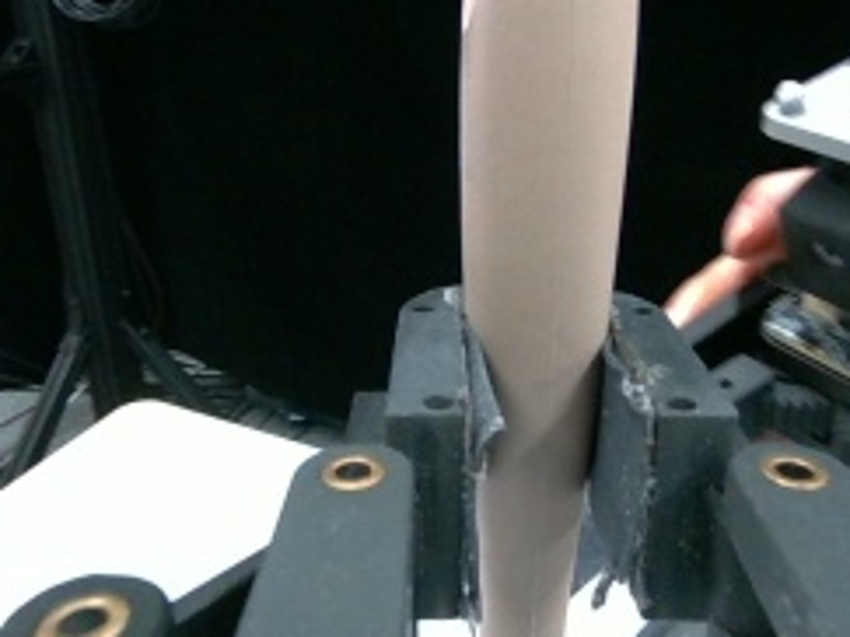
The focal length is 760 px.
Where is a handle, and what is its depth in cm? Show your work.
Position in the image: (540, 313)
Endpoints: (464, 293), (611, 299)
Size in the image = √((611 - 464)² + (299 - 293)²) = 147 px
True size ≈ 1.8 cm
Distance = focal length × true size / size in the image = 760 × 1.8 / 147 = 9.3 cm
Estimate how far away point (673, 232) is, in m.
1.092
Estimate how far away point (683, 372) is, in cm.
8.6
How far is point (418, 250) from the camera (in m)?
1.229
